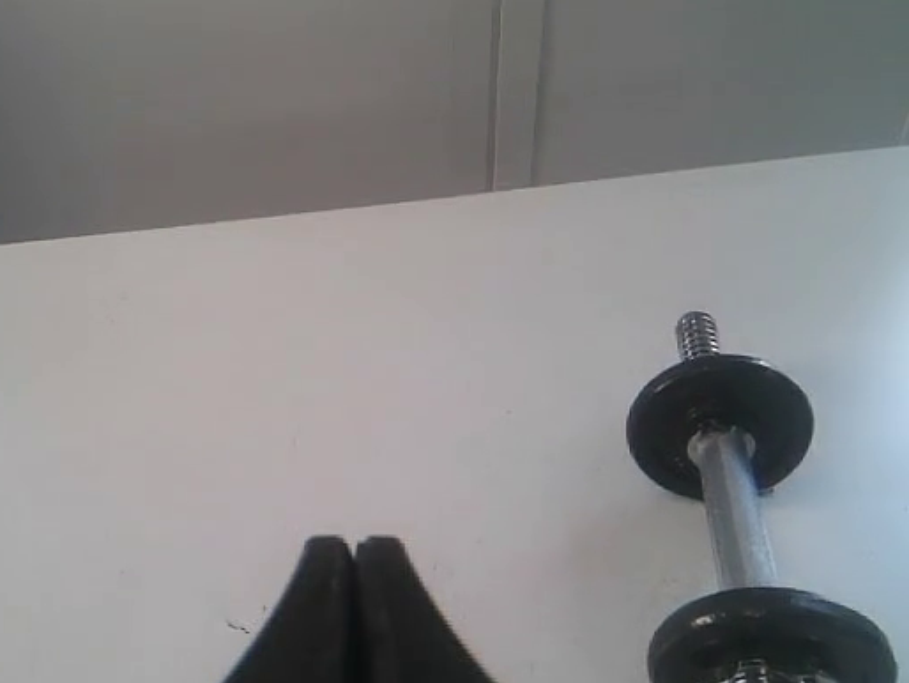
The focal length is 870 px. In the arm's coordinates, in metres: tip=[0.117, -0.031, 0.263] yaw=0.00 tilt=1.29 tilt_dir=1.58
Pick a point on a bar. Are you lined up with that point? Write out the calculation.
Bar: at (740, 529)
Spot straight below the gripper: below the image
Error right in the image ~ 0.170 m
Error up in the image ~ 0.197 m
Image right, in the arm's axes = (cos(yaw), sin(yaw)) = (cos(0.00), sin(0.00)) = (1.000, 0.000)
Image up, in the arm's axes = (-sin(yaw), cos(yaw)) = (0.000, 1.000)
Move = error right * image right + error up * image up = 0.170 * (1.000, 0.000) + 0.197 * (0.000, 1.000) = (0.170, 0.197) m
Goal = tip + move = (0.117, -0.031) + (0.170, 0.197) = (0.287, 0.166) m
Length of the move = sqrt(0.170**2 + 0.197**2) = 0.260 m
Lined up (within 0.02 m)? 0.260 >= 0.02, so no
